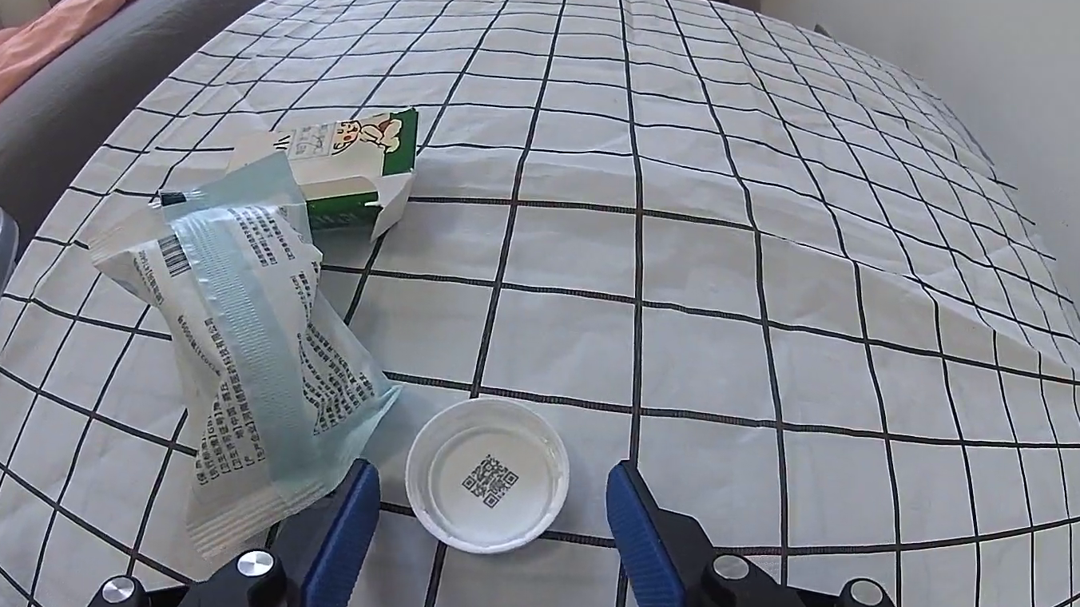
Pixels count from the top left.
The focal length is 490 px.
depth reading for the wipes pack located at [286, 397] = 11cm.
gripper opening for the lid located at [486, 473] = 4cm.
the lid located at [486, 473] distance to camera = 13cm.
